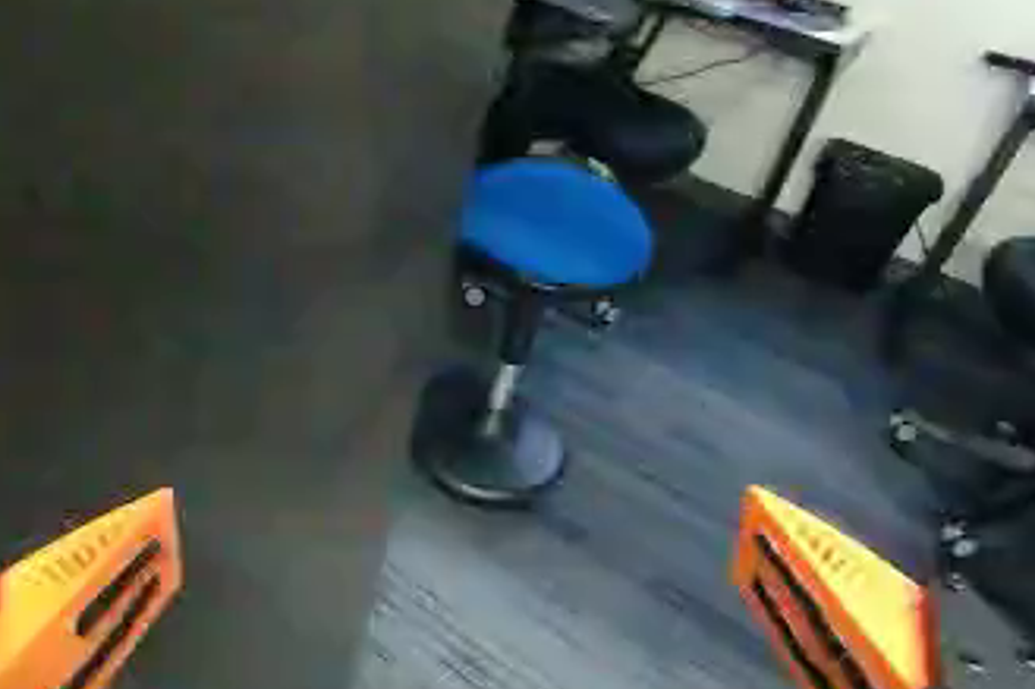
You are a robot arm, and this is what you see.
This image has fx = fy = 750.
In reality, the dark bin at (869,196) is 30.7cm wide.
